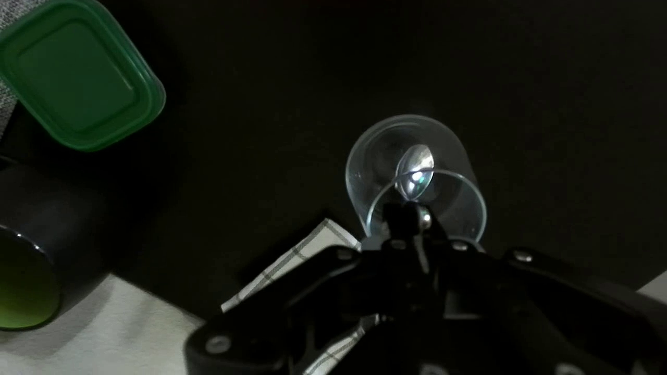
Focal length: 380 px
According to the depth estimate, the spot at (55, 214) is 247mm from the camera.
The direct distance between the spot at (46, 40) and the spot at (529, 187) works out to 373mm.
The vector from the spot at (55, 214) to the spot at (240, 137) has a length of 135mm.
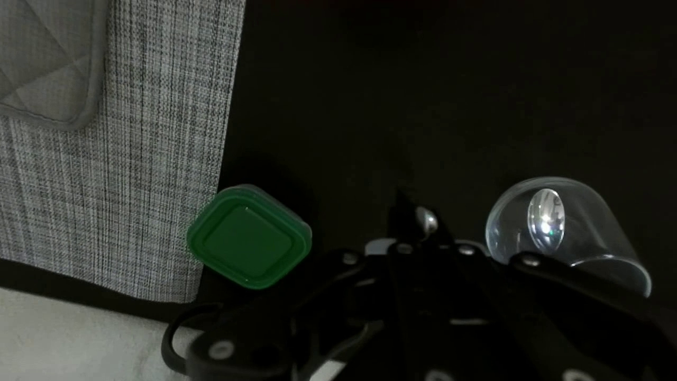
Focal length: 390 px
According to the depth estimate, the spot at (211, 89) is 293mm from the camera.
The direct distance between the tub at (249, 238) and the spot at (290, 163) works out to 72mm.
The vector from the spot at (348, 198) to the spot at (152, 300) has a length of 231mm.
